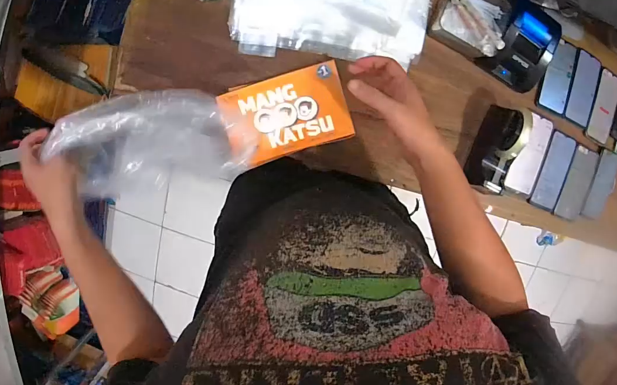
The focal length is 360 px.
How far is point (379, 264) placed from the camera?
12.05 inches

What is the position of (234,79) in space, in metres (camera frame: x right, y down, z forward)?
(-0.133, -0.201, 0.613)

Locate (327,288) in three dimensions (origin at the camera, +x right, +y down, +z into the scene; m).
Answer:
(0.015, 0.075, 0.276)

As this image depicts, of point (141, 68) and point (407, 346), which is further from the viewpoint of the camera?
point (141, 68)

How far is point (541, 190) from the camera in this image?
639 mm

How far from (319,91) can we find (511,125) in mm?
336

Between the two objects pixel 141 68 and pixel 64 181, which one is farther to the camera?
pixel 141 68

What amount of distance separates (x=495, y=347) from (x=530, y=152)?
1.780 feet

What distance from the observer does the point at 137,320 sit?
389mm

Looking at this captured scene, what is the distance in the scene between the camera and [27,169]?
1.253 ft

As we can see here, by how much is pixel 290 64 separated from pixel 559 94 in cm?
54.3

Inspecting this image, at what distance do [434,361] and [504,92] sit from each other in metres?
0.559

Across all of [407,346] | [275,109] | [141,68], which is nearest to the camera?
[407,346]

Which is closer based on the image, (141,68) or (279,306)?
(279,306)

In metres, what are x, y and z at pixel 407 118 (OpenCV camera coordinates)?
(0.112, -0.084, 0.394)

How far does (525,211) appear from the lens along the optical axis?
656 mm

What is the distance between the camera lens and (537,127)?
60.9cm

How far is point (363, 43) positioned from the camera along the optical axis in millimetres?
579

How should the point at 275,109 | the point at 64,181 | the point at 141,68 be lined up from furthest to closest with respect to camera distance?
the point at 141,68 > the point at 275,109 > the point at 64,181

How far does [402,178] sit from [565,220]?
1.360 ft

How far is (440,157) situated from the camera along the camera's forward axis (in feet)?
1.286

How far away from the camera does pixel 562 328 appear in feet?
5.937

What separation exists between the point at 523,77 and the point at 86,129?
703 mm
